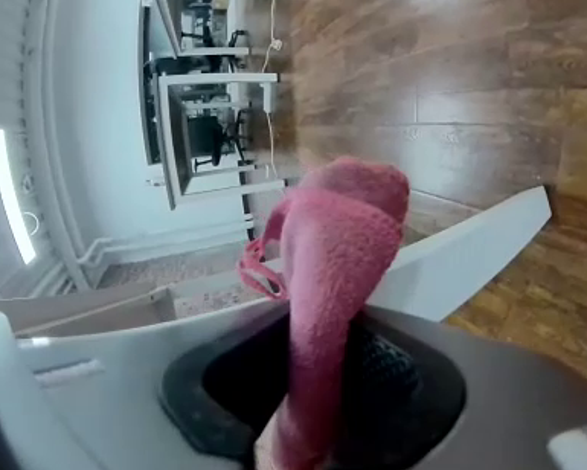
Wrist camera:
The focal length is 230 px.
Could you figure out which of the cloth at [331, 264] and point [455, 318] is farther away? point [455, 318]
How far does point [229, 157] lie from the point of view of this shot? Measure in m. 3.263
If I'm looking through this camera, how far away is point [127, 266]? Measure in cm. 326.4
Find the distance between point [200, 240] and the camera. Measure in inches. 140.0
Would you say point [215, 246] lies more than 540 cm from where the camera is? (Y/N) N
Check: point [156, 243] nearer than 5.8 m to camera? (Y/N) Y
